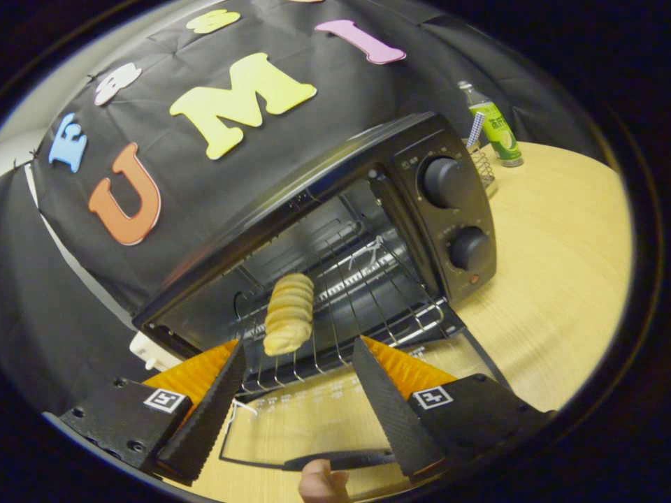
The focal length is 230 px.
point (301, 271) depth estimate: 13.3 in.
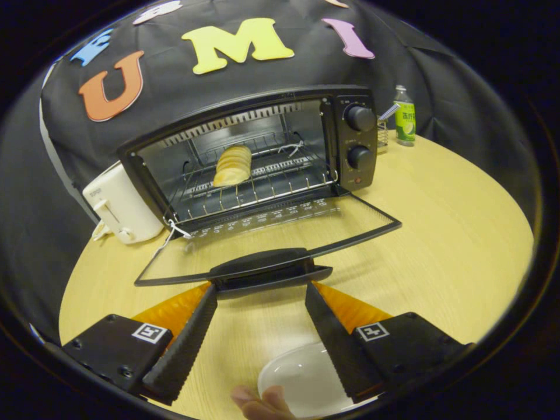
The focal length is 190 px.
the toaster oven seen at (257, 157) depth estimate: 14.7 in.
